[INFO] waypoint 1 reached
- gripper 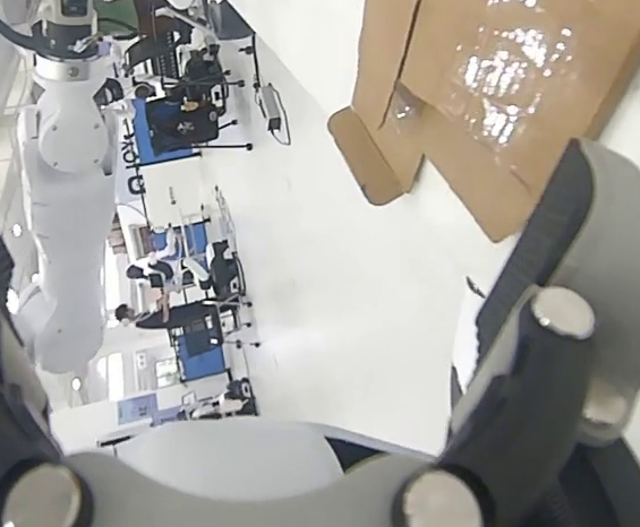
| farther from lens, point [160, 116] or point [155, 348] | point [155, 348] |
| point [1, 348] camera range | 8.0cm |
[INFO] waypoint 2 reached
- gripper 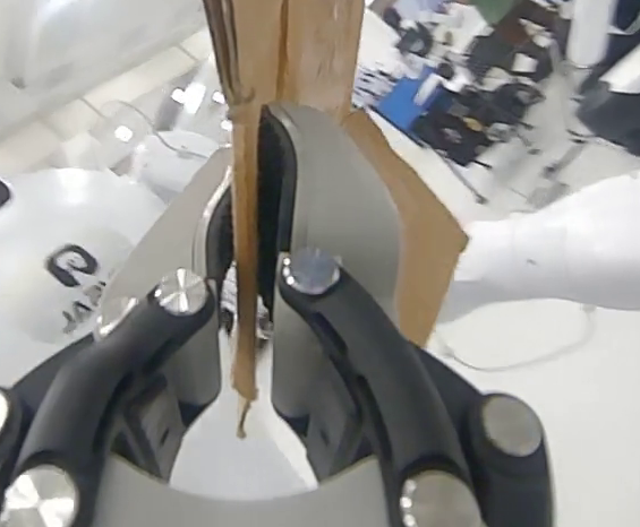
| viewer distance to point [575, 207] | 53.5cm |
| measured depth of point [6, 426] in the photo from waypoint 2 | 7.1cm |
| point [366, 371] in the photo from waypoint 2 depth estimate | 7.8cm |
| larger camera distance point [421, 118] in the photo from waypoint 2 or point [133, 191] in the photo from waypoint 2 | point [421, 118] in the photo from waypoint 2 |
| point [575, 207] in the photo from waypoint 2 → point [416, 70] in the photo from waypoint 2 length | 456.3cm |
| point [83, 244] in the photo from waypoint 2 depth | 37.6cm |
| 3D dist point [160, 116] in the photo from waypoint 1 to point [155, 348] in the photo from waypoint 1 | 268.8cm |
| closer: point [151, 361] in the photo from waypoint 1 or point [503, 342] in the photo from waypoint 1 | point [503, 342] in the photo from waypoint 1 |
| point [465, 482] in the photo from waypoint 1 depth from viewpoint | 7.1cm |
